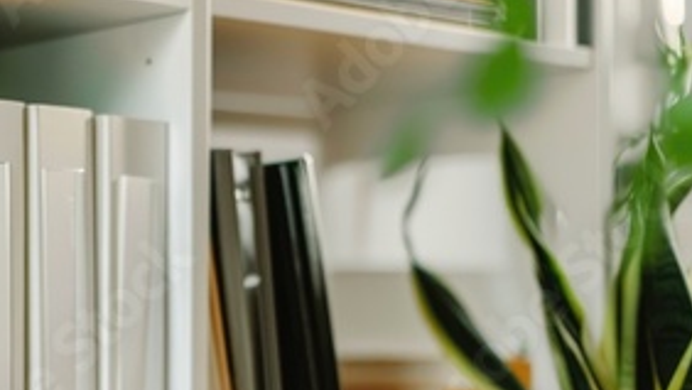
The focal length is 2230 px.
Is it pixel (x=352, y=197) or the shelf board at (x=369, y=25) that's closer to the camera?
The shelf board at (x=369, y=25).
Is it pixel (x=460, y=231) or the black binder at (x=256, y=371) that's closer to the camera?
The black binder at (x=256, y=371).
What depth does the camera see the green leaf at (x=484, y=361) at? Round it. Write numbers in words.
One hundred fifty-two centimetres.
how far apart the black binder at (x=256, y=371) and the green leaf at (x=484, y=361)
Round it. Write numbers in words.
Seventeen centimetres.
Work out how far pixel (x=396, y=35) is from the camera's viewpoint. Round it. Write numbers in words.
One hundred fifty-two centimetres.
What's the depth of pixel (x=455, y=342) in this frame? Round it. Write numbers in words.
One hundred fifty-three centimetres.
